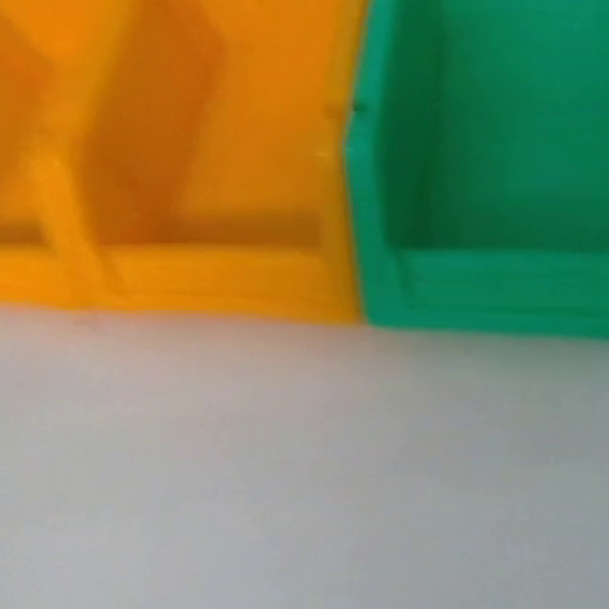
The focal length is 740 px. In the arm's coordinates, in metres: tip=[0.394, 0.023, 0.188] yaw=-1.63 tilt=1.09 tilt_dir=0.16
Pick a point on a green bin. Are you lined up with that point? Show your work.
Green bin: pixel (563, 131)
Where the gripper would land if lowered vertically: (477, 596)
Error right in the picture ≈ 0.060 m
Error up in the picture ≈ 0.167 m
Picture right, in the arm's axes = (cos(yaw), sin(yaw)) = (cos(-1.63), sin(-1.63)) = (-0.059, -0.998)
Picture up, in the arm's axes = (-sin(yaw), cos(yaw)) = (0.998, -0.059)
Move = error right × picture right + error up × picture up = 0.060 × (-0.059, -0.998) + 0.167 × (0.998, -0.059) = (0.163, -0.070) m
New position = tip + move = (0.394, 0.023) + (0.163, -0.070) = (0.557, -0.047) m
Distance to move = √(0.163² + (-0.070)²) = 0.177 m
Lined up (within 0.02 m)? 0.177 ≥ 0.02, so no
